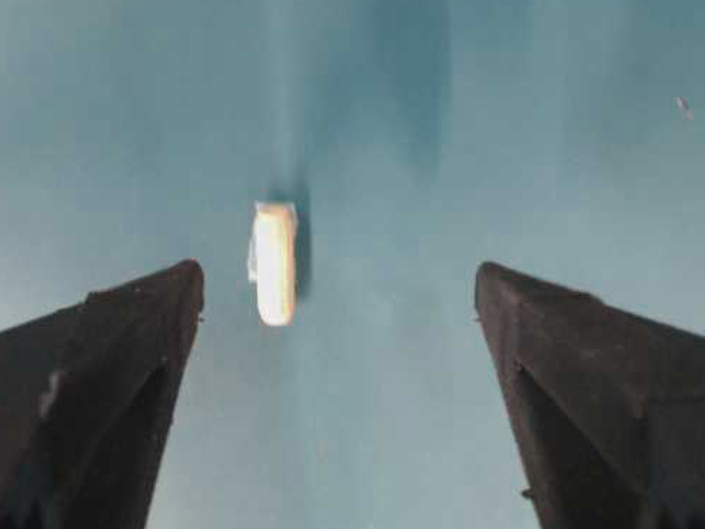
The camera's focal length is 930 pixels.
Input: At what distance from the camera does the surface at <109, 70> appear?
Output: 17.5 cm.
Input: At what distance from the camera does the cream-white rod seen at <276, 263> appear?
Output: 18.4 cm.
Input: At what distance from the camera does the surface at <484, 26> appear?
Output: 17.3 cm.
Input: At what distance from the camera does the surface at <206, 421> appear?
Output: 20.2 cm.
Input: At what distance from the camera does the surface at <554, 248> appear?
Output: 18.8 cm.
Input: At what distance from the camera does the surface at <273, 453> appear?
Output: 20.5 cm.
